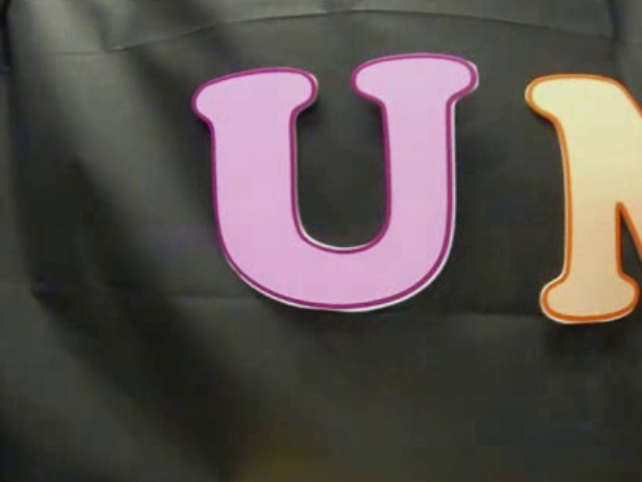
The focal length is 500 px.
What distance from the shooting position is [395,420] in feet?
1.72

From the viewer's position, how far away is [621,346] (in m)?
0.45

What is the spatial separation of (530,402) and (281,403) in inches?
11.41

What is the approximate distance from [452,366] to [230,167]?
13.88 inches

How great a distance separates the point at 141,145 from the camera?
583mm

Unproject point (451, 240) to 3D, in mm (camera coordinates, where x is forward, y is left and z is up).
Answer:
(491, -133, 3)

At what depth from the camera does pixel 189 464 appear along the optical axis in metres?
0.59

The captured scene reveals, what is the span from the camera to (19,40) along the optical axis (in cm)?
64.0

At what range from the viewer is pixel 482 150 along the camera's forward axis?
489 mm

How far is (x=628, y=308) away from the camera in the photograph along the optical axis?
0.45 metres

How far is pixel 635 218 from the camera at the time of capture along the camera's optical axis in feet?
1.46

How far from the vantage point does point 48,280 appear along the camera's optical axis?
61.5 centimetres

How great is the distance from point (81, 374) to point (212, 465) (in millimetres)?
232

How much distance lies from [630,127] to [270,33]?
0.43 m

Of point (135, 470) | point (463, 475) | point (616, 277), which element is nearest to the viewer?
point (616, 277)

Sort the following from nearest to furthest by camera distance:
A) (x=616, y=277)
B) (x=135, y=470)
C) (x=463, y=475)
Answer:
(x=616, y=277) < (x=463, y=475) < (x=135, y=470)

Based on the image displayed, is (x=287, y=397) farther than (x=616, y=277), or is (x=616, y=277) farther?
(x=287, y=397)

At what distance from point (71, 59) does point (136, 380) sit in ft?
1.75

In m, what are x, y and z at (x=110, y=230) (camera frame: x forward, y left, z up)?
(0.591, 0.268, 0.019)

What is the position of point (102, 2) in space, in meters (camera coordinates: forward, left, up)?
(0.632, 0.330, 0.433)

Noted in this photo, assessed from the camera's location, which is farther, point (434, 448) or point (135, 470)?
point (135, 470)

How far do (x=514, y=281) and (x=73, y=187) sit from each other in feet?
1.84
